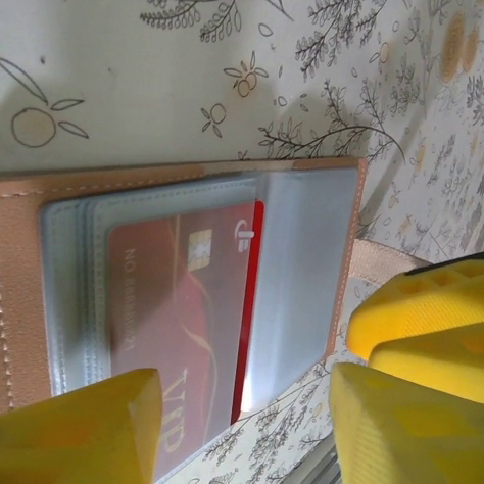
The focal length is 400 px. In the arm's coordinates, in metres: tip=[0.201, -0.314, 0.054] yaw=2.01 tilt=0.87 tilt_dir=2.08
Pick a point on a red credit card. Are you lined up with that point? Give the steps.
Red credit card: at (179, 321)
Going straight down, the gripper lands at: (169, 339)
Error right in the picture ≈ 0.004 m
Error up in the picture ≈ 0.004 m
Picture right, in the arm's axes = (cos(yaw), sin(yaw)) = (cos(2.01), sin(2.01)) = (-0.425, 0.905)
Picture up, in the arm's axes = (-sin(yaw), cos(yaw)) = (-0.905, -0.425)
Move = error right · picture right + error up · picture up = 0.004 · (-0.425, 0.905) + 0.004 · (-0.905, -0.425) = (-0.005, 0.002) m
Target = tip + move = (0.201, -0.314) + (-0.005, 0.002) = (0.196, -0.312) m
Length of the move = √((-0.005)² + 0.002²) = 0.005 m
Lined up (within 0.02 m)? 0.005 < 0.02, so yes
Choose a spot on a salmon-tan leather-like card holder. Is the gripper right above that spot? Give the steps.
Salmon-tan leather-like card holder: at (90, 258)
Going straight down, the gripper lands at: (169, 339)
Error right in the picture ≈ -0.018 m
Error up in the picture ≈ 0.030 m
Picture right, in the arm's axes = (cos(yaw), sin(yaw)) = (cos(2.01), sin(2.01)) = (-0.425, 0.905)
Picture up, in the arm's axes = (-sin(yaw), cos(yaw)) = (-0.905, -0.425)
Move = error right · picture right + error up · picture up = -0.018 · (-0.425, 0.905) + 0.030 · (-0.905, -0.425) = (-0.020, -0.029) m
Target = tip + move = (0.201, -0.314) + (-0.020, -0.029) = (0.181, -0.343) m
Length of the move = √((-0.020)² + (-0.029)²) = 0.035 m
Lined up (within 0.02 m)? 0.035 ≥ 0.02, so no
